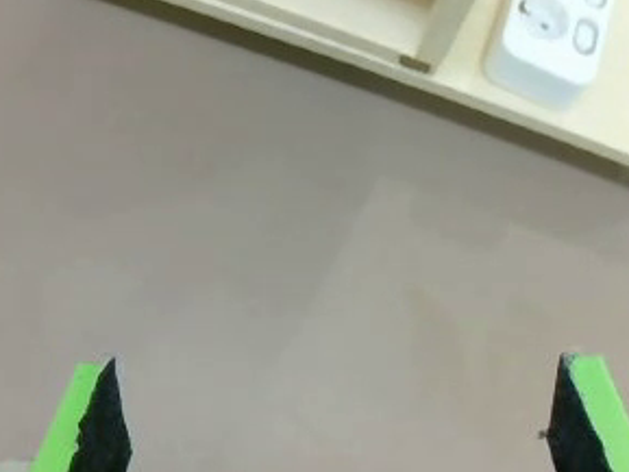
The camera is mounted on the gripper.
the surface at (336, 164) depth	55.0 cm.
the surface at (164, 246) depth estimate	52.0 cm.
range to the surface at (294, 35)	53.0 cm.
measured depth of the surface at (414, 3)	51.7 cm.
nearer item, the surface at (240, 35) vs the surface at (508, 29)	The surface at (508, 29).
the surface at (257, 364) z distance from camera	50.6 cm.
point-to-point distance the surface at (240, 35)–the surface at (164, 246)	16.9 cm.
